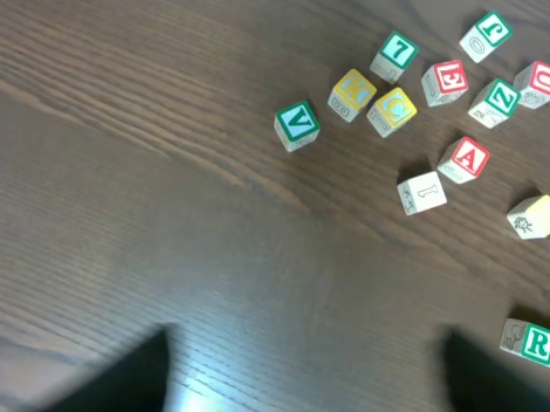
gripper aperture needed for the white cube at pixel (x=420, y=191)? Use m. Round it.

I'd put it at 0.04 m.

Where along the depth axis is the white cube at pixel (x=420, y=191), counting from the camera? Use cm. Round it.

Estimated at 33 cm.

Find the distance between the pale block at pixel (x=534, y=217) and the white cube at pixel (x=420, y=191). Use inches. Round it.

4 in or so.

